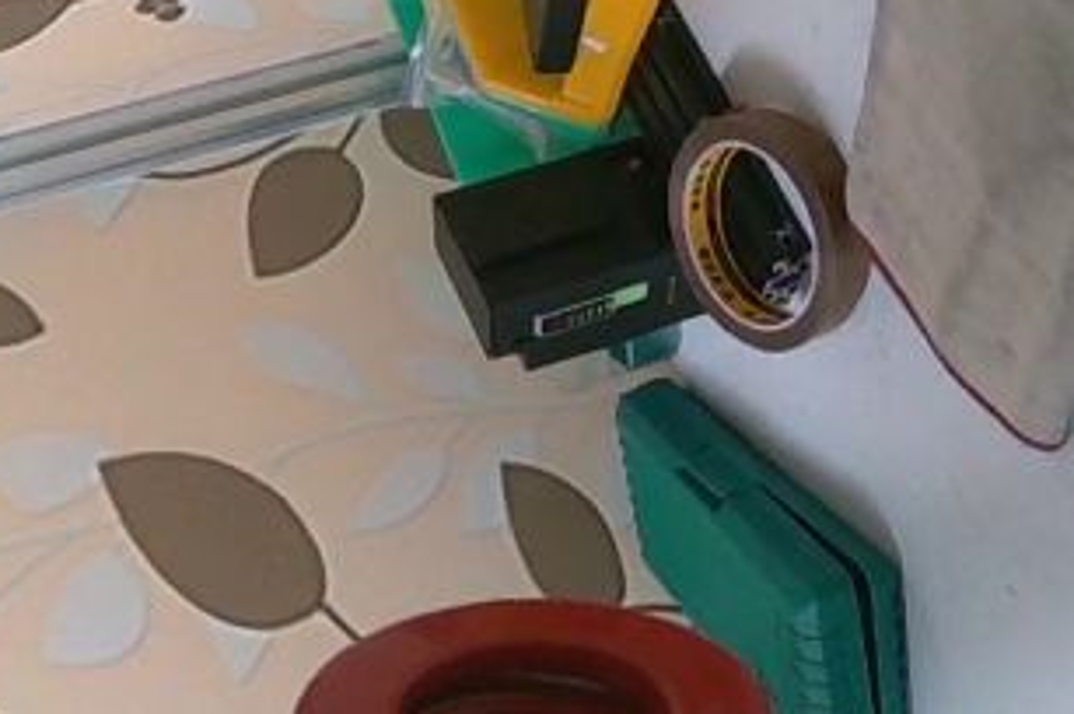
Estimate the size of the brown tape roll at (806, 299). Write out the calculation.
Actual size ≈ 10.0 cm
Opposite edges: (739, 109), (792, 348)
Size in the image = √((792 − 739)² + (348 − 109)²) = 245 px
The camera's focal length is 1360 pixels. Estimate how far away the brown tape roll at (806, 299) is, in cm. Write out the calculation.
Distance from the camera = focal length × actual size ÷ size in the image = 1360 × 10.0 ÷ 245 = 55.5 cm
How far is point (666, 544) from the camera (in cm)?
73.1
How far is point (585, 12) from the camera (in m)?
0.609
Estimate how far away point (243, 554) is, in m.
0.793
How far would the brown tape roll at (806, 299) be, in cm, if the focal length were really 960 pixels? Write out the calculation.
Distance from the camera = focal length × actual size ÷ size in the image = 960 × 10.0 ÷ 245 = 39.2 cm
